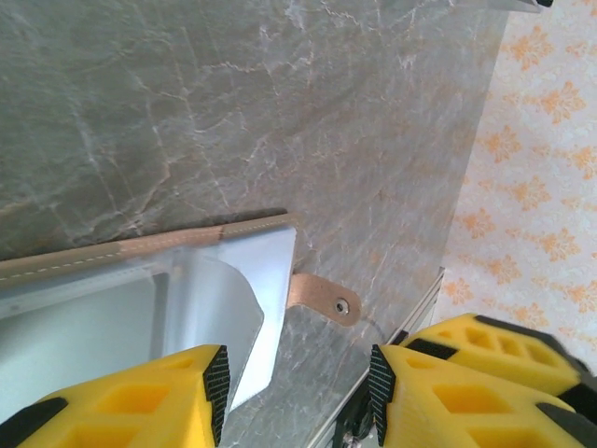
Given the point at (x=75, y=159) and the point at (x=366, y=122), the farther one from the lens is the point at (x=366, y=122).
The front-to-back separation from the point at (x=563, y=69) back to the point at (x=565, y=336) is 8.2 cm.
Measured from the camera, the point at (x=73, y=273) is 10.4 cm away.
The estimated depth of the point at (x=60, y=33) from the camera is 8.7 cm.
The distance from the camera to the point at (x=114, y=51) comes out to 9.8 cm.
